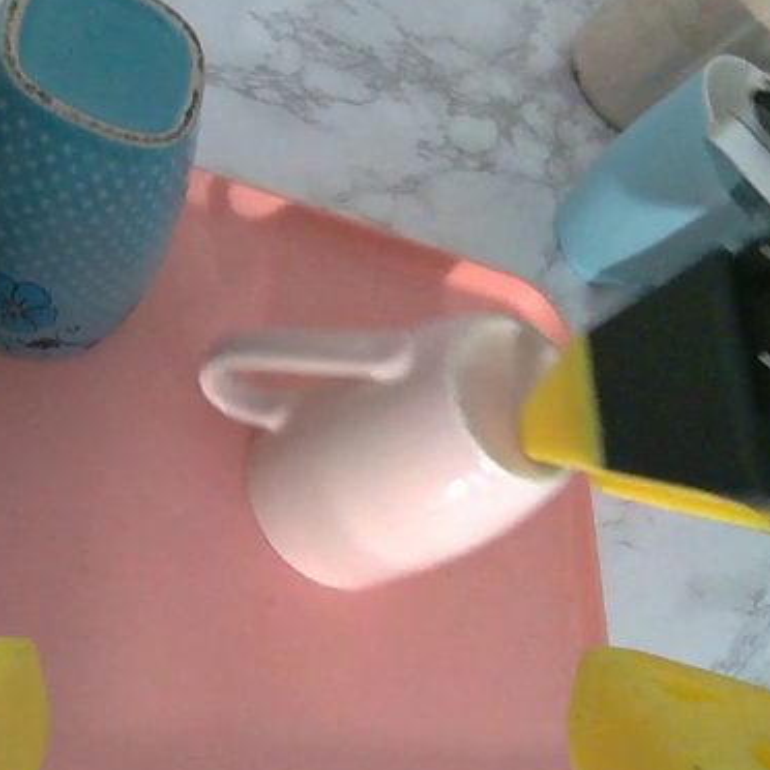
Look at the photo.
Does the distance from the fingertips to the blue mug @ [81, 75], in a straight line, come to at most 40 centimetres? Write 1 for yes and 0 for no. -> 1
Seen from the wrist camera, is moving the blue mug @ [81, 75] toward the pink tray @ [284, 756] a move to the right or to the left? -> Right
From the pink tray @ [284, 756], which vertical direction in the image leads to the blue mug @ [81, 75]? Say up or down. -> Up
